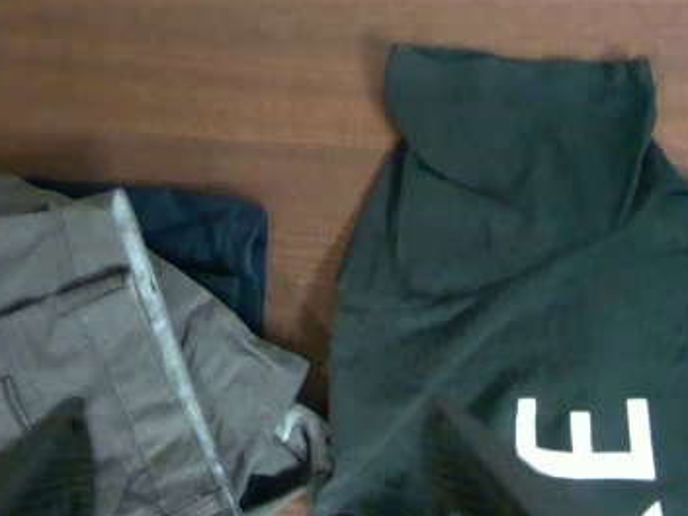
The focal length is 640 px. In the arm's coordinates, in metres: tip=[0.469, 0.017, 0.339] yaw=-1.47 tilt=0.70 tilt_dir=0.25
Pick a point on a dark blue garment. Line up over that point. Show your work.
Dark blue garment: at (206, 229)
Spot straight below the gripper: (324, 372)
Gap right in the image ~ -0.082 m
Gap up in the image ~ 0.098 m
Image right, in the arm's axes = (cos(yaw), sin(yaw)) = (cos(-1.47), sin(-1.47)) = (0.101, -0.995)
Image up, in the arm's axes = (-sin(yaw), cos(yaw)) = (0.995, 0.101)
Move = gap right * image right + gap up * image up = -0.082 * (0.101, -0.995) + 0.098 * (0.995, 0.101) = (0.089, 0.091) m
Target = tip + move = (0.469, 0.017) + (0.089, 0.091) = (0.558, 0.108) m
Length of the move = sqrt(0.089**2 + 0.091**2) = 0.127 m
Lined up before moving (within 0.02 m)? 0.127 >= 0.02, so no
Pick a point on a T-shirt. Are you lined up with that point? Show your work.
T-shirt: at (640, 319)
Spot straight below the gripper: (324, 372)
Gap right in the image ~ 0.206 m
Gap up in the image ~ 0.034 m
Image right, in the arm's axes = (cos(yaw), sin(yaw)) = (cos(-1.47), sin(-1.47)) = (0.101, -0.995)
Image up, in the arm's axes = (-sin(yaw), cos(yaw)) = (0.995, 0.101)
Move = gap right * image right + gap up * image up = 0.206 * (0.101, -0.995) + 0.034 * (0.995, 0.101) = (0.055, -0.202) m
Target = tip + move = (0.469, 0.017) + (0.055, -0.202) = (0.524, -0.185) m
Length of the move = sqrt(0.055**2 + (-0.202)**2) = 0.209 m
Lined up (within 0.02 m)? 0.209 >= 0.02, so no
